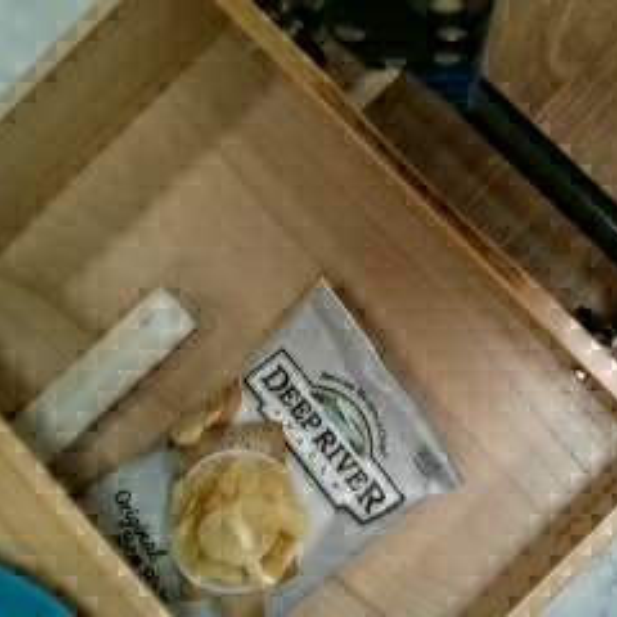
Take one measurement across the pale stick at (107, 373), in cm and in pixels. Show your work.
True size ~ 3.0 cm
Endpoints: (87, 351), (126, 393)
Size in the image = sqrt((126 - 87)**2 + (393 - 351)**2) = 57 px
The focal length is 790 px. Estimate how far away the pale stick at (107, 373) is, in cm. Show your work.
Depth = focal length * true size / size in the image = 790 * 3.0 / 57 = 41.6 cm
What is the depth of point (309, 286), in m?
0.445
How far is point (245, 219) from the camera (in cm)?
45.2
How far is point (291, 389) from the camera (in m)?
0.411
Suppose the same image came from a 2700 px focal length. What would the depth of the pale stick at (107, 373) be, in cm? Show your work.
Depth = focal length * true size / size in the image = 2700 * 3.0 / 57 = 142.1 cm
